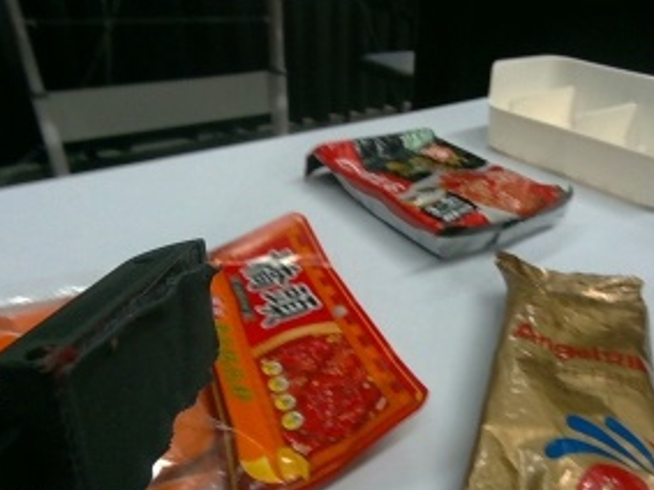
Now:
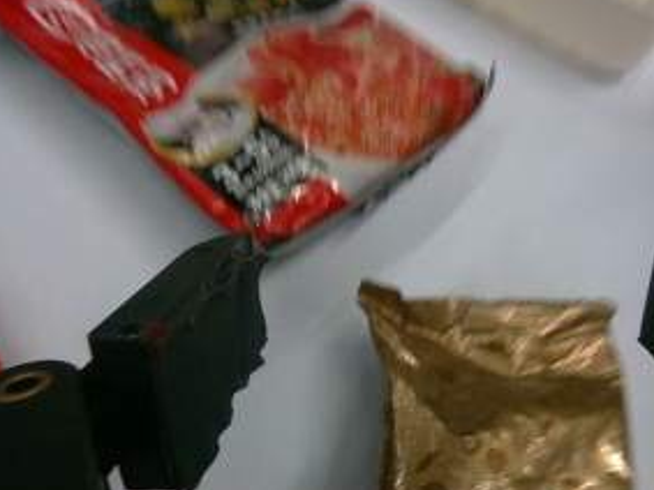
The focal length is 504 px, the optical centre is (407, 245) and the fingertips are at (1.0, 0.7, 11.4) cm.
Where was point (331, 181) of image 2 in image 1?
[484, 214]
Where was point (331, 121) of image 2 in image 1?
[483, 195]
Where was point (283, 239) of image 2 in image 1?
[460, 230]
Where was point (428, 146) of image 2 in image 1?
[534, 212]
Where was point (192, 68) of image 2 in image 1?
[411, 181]
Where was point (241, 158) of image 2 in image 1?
[439, 203]
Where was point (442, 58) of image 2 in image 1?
[541, 182]
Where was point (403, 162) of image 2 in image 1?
[520, 215]
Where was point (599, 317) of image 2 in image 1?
[633, 285]
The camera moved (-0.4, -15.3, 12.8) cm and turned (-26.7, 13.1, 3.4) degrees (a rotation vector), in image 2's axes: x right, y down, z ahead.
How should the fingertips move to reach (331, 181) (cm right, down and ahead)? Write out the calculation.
Same point in image 1: (484, 214)
Lens distortion: small
With the camera's turn undone = (484, 214) rotated by (26.7, -13.1, -3.4) degrees = (359, -50)
Parallax in y = -50 - 181 = -231 px
Pixels from centre = -50 - 245 = -295 px
Depth = (focal length * move down - pixels from centre * move ahead) / parallax = (504 * (-15.3) - (-295) * 12.8) / (-231) = (-7711.2 - (-3776)) / (-231) = -3935.2 / (-231) = 17.0 cm
Right of the camera = (x - centre x) * depth / focal length = (331 - 407) * 17.0 / 504 = -2.6 cm
Down from the camera = (y - centre y) * depth / focal length = (181 - 245) * 17.0 / 504 = -2.2 cm
Offset = (right, down, depth) - fingertips = (-2.6, -2.2, 17.0) - (1.0, 0.7, 11.4) = (-3.6, -2.9, 5.6) cm
Between the fingers? no
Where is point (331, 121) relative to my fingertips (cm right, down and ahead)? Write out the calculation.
Same point in image 1: (483, 195)
Lens distortion: small
With the camera's turn undone = (483, 195) rotated by (26.7, -13.1, -3.4) degrees = (356, -76)
Parallax in y = -76 - 121 = -197 px
Pixels from centre = -76 - 245 = -321 px
Depth = (focal length * move down - pixels from centre * move ahead) / parallax = (504 * (-15.3) - (-321) * 12.8) / (-197) = (-7711.2 - (-4108.8)) / (-197) = -3602.4 / (-197) = 18.3 cm
Right of the camera = (x - centre x) * depth / focal length = (331 - 407) * 18.3 / 504 = -2.8 cm
Down from the camera = (y - centre y) * depth / focal length = (121 - 245) * 18.3 / 504 = -4.5 cm
Offset = (right, down, depth) - fingertips = (-2.8, -4.5, 18.3) - (1.0, 0.7, 11.4) = (-3.8, -5.2, 6.9) cm
Between the fingers? no
